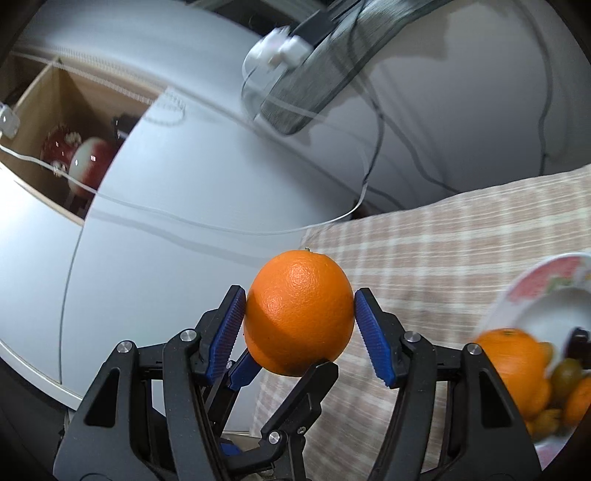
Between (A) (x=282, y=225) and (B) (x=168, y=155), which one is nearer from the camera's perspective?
(B) (x=168, y=155)

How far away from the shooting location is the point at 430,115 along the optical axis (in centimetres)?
30.0

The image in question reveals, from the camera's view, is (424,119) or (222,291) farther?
(222,291)

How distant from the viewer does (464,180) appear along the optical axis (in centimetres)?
39.2

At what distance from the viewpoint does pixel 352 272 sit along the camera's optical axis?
31.4 centimetres

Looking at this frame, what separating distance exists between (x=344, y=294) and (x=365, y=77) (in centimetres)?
33.4

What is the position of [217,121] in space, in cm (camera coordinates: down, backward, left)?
(-24.0, -42.1, 17.1)

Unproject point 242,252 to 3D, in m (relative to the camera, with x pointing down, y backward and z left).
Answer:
(0.036, -0.429, 0.106)

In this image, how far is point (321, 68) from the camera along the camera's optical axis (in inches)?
11.21

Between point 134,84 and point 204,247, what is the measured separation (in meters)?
0.436

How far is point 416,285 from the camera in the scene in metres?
0.222

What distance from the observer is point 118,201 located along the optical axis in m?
0.304

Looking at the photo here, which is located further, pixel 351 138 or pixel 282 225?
pixel 282 225

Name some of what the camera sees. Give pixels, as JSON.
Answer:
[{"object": "greenish fruit", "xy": [567, 374]}, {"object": "floral bowl", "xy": [546, 285]}]

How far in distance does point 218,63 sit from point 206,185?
0.325m

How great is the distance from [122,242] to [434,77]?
56.3 centimetres

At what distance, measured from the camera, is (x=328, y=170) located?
555 millimetres

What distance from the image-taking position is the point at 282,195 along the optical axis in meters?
0.492
